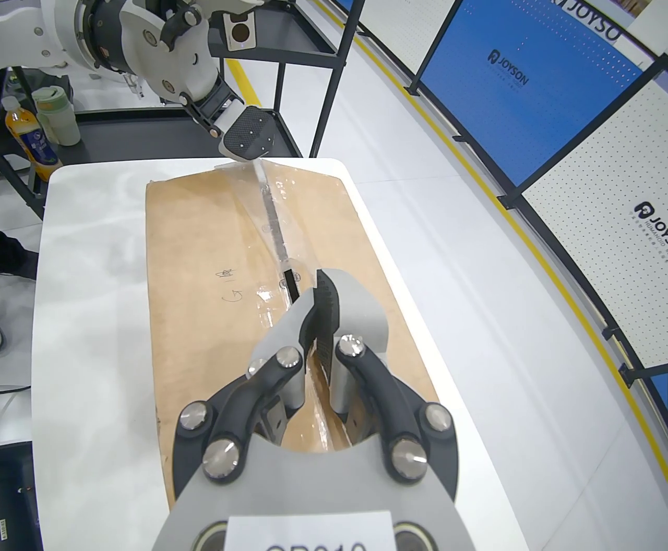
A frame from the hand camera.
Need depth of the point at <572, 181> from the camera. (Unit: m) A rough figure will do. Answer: 1.55
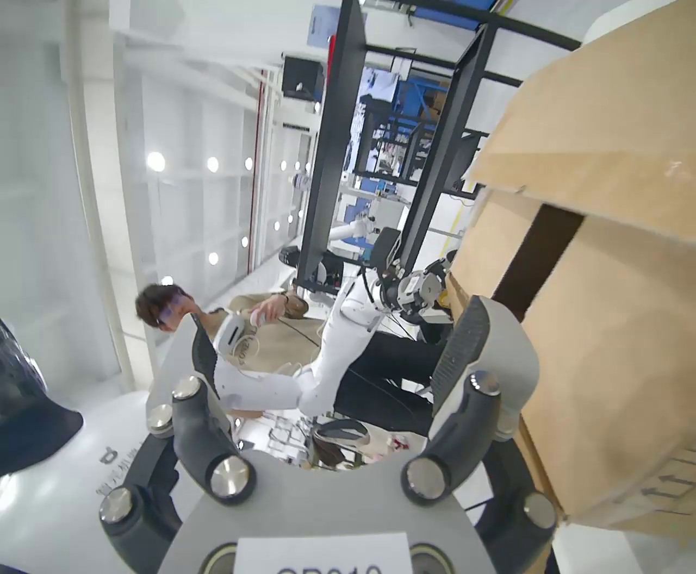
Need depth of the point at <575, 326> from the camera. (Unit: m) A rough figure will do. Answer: 0.14
